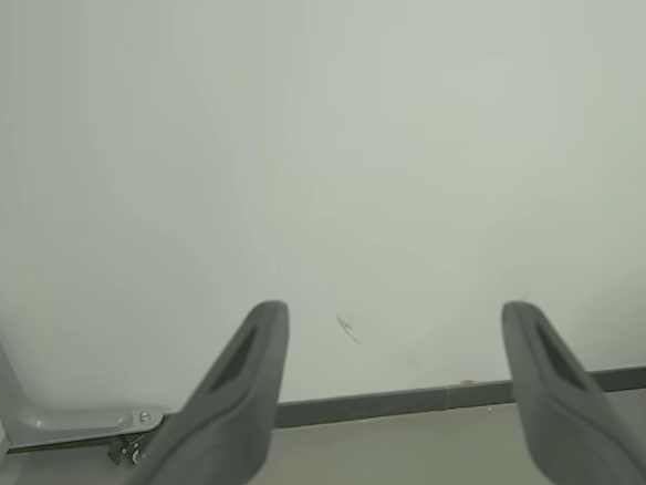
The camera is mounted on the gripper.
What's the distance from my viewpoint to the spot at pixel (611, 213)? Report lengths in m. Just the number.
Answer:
0.750
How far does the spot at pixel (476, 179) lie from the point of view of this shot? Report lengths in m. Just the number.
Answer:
0.731
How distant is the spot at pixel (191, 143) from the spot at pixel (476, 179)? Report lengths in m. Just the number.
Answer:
0.376
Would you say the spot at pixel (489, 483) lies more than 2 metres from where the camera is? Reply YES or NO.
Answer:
NO
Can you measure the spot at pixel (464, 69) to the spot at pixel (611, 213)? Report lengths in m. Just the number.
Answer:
0.313
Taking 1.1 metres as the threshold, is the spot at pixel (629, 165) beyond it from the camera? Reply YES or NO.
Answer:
NO
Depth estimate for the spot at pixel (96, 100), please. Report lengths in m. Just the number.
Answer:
0.695
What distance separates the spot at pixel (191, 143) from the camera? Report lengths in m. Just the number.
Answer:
0.716
